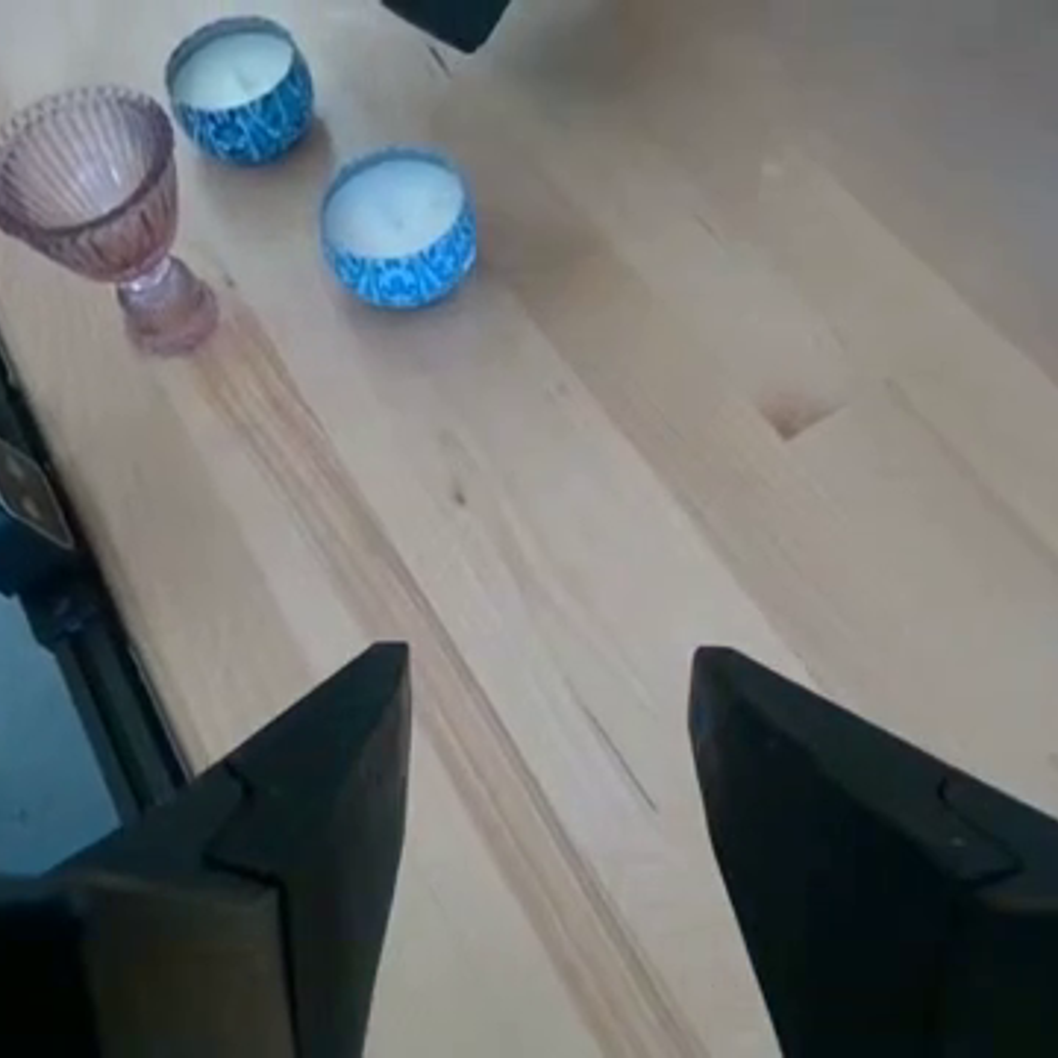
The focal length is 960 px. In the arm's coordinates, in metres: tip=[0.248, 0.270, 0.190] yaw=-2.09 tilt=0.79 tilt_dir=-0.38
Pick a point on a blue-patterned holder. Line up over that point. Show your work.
Blue-patterned holder: at (245, 133)
Where the gripper would land: (599, 854)
Error right in the image ≈ -0.135 m
Error up in the image ≈ 0.293 m
Image right, in the arm's axes = (cos(yaw), sin(yaw)) = (cos(-2.09), sin(-2.09)) = (-0.496, -0.868)
Image up, in the arm's axes = (-sin(yaw), cos(yaw)) = (0.868, -0.496)
Move = error right × image right + error up × image up = -0.135 × (-0.496, -0.868) + 0.293 × (0.868, -0.496) = (0.321, -0.028) m
New position = tip + move = (0.248, 0.270) + (0.321, -0.028) = (0.569, 0.242) m
Length of the move = √(0.321² + (-0.028)²) = 0.322 m
Lined up already (within 0.02 m)? 0.322 ≥ 0.02, so no
